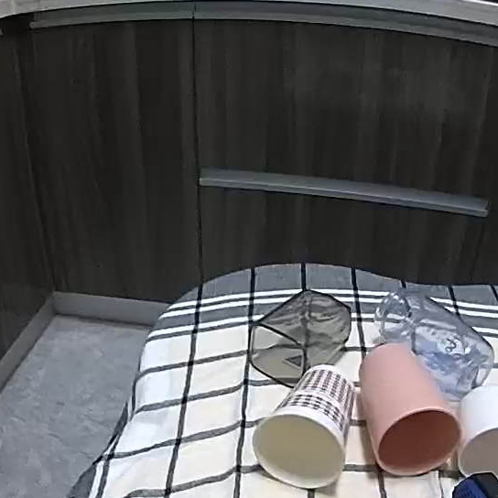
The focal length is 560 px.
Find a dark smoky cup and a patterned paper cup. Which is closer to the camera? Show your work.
Dark smoky cup: pixel (303, 334), depth ≈ 55.3 cm
Patterned paper cup: pixel (305, 437), depth ≈ 41.3 cm
Comparison: 41.3 < 55.3
Closer to the camera: patterned paper cup
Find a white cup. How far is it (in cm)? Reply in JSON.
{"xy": [495, 432], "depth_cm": 39.8}
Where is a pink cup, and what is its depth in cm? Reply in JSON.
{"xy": [408, 421], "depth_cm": 44.4}
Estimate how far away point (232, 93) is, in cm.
101.7
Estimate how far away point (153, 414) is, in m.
0.505
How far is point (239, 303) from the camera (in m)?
0.649
